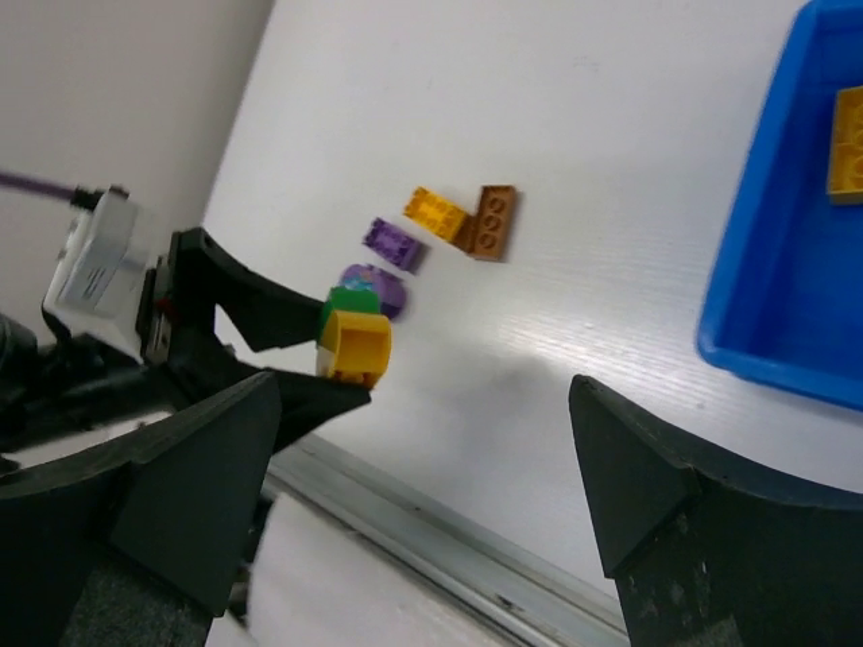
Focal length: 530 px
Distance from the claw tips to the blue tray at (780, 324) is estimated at 27 cm.
